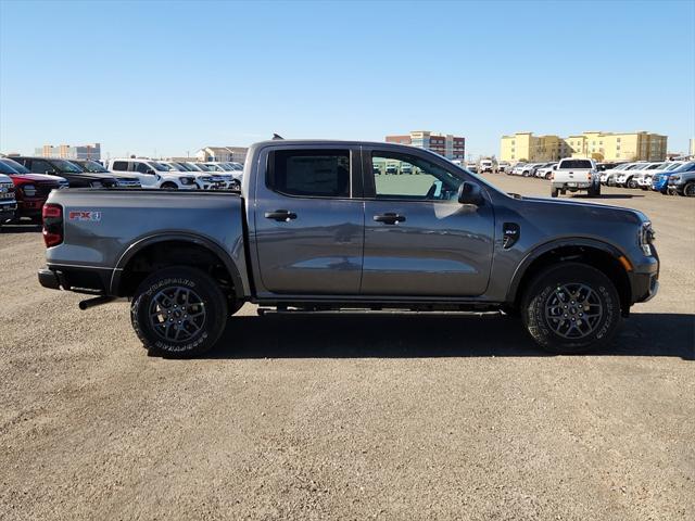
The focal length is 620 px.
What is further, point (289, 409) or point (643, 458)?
point (289, 409)

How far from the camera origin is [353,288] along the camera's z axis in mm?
5570

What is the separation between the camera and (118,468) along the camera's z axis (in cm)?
354

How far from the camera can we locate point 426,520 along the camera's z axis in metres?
3.01

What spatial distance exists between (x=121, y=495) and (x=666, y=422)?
11.3ft

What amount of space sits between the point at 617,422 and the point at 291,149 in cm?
350

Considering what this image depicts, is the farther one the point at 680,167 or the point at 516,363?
the point at 680,167

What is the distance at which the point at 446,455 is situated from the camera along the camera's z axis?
3674 millimetres

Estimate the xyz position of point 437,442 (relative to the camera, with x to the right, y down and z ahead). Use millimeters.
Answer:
(555, 1126, 3852)

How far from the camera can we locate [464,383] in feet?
16.0

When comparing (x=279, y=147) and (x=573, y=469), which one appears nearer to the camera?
(x=573, y=469)

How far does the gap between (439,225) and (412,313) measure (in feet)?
6.64

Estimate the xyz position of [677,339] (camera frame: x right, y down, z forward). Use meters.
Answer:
(3.29, 0.79, 6.21)

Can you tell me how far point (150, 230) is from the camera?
17.9 ft

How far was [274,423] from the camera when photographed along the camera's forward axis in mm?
4145

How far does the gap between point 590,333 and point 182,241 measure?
3733mm

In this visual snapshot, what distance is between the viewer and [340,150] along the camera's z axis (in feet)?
18.7

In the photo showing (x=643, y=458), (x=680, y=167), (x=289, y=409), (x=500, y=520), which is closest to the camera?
(x=500, y=520)

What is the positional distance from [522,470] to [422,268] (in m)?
2.32

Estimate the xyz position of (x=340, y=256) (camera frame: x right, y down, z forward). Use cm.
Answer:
(-6, -3, 549)

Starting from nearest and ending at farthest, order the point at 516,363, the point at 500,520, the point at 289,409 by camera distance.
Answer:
the point at 500,520 → the point at 289,409 → the point at 516,363

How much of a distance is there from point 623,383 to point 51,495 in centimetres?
410

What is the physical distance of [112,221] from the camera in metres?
5.46
